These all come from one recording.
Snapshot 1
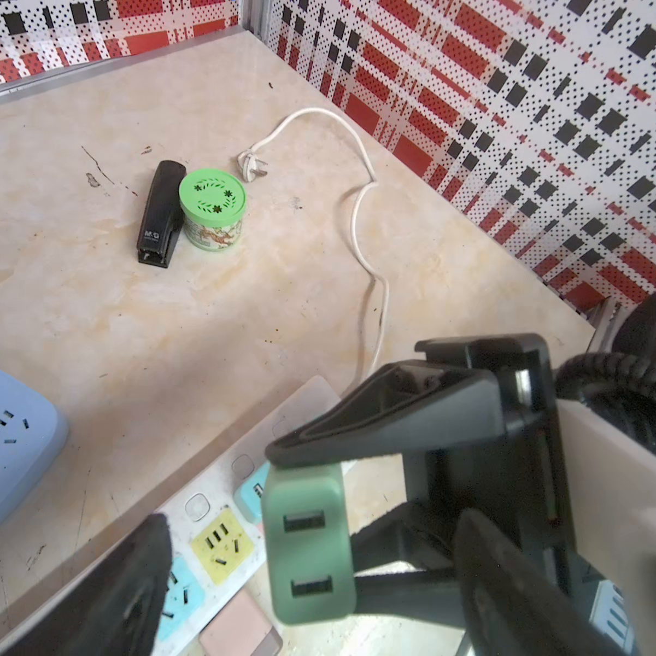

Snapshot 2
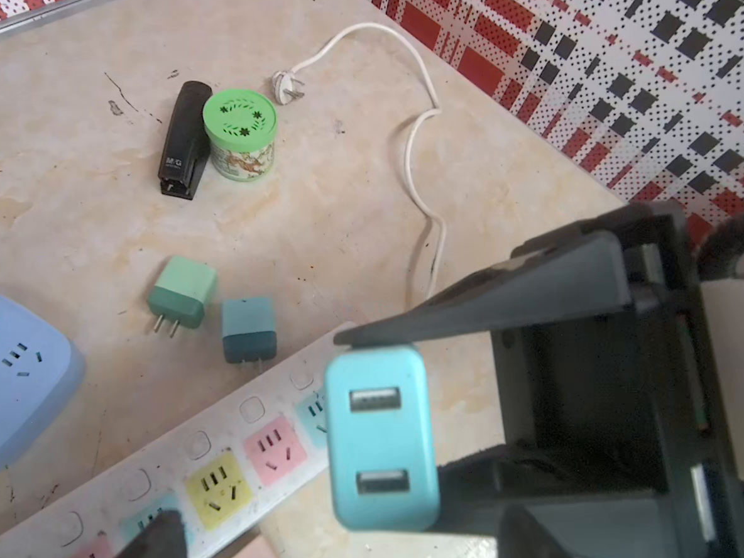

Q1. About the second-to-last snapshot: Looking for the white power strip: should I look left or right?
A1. left

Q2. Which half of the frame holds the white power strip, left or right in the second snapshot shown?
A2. left

